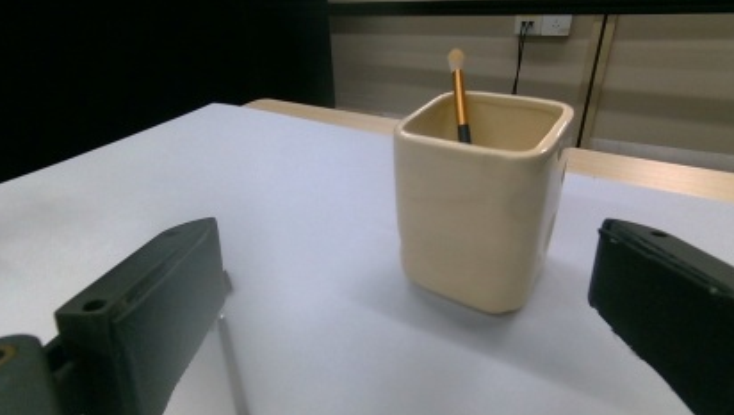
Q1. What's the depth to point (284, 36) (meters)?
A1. 1.238 meters

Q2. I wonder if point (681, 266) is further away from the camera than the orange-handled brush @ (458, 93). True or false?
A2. False

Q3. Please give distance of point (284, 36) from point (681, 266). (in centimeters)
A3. 133.7 centimeters

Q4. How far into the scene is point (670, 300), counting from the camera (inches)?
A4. 2.7 inches

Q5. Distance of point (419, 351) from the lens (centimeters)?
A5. 21.9 centimeters

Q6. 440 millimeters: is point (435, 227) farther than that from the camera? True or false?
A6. False

